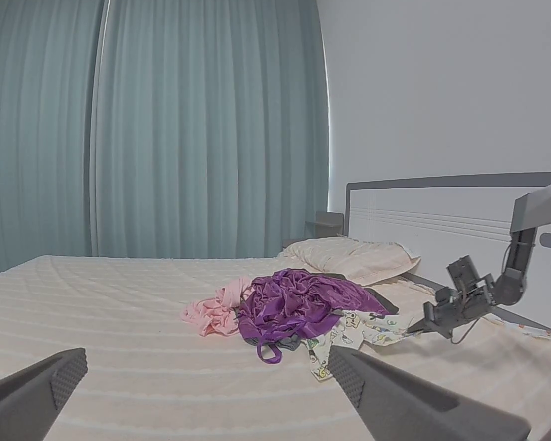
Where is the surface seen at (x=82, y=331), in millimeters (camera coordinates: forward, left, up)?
(515, 487, -299)

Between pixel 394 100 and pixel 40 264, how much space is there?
2.08m

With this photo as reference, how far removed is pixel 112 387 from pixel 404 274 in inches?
47.52

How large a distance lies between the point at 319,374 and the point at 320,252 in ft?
2.81

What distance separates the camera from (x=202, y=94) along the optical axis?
167.8cm

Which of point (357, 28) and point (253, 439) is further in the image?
point (357, 28)

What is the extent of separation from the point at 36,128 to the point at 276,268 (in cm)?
197.4

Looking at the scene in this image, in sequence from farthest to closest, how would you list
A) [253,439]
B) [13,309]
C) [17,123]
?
[17,123] → [13,309] → [253,439]

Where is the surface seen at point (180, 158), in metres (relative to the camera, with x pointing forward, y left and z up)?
(1.675, 0.646, 0.439)

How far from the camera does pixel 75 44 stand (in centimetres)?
132.9

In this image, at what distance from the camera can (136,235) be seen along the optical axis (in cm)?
162.3

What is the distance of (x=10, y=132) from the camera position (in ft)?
4.06

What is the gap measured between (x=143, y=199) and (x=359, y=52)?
174.0cm

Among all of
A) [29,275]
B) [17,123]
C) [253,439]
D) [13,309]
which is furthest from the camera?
[17,123]

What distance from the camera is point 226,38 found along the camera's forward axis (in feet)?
5.55

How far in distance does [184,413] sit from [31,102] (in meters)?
2.27

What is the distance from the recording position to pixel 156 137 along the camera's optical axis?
1.61 metres

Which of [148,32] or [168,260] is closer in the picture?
[168,260]

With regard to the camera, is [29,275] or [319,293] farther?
[29,275]

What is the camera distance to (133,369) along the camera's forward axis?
1.400 feet

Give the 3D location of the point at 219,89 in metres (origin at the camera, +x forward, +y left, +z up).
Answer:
(1.713, 0.362, 0.948)

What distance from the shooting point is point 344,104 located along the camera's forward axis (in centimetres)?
173.8

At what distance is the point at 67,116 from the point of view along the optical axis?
138.1 centimetres
